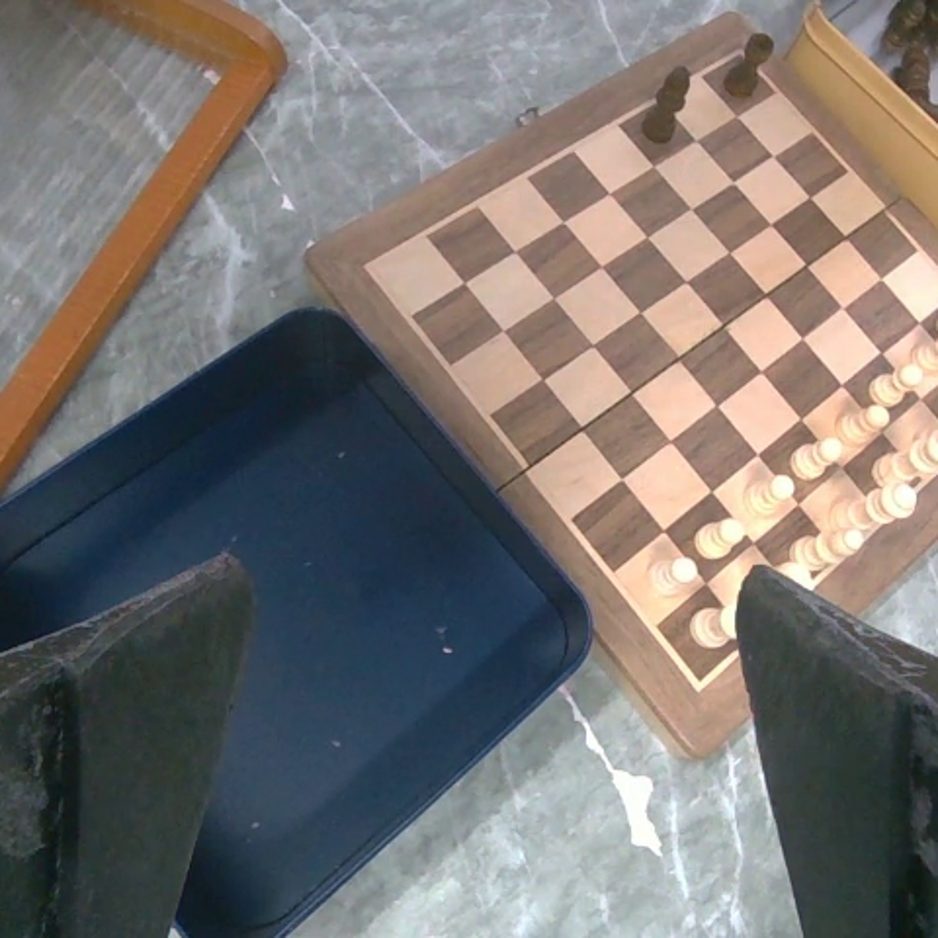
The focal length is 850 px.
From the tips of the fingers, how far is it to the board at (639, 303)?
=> 11.3 inches
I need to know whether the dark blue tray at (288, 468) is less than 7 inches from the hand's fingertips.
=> no
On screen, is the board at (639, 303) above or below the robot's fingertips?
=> above
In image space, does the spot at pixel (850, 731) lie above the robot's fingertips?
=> no
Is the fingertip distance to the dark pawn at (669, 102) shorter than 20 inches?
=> yes
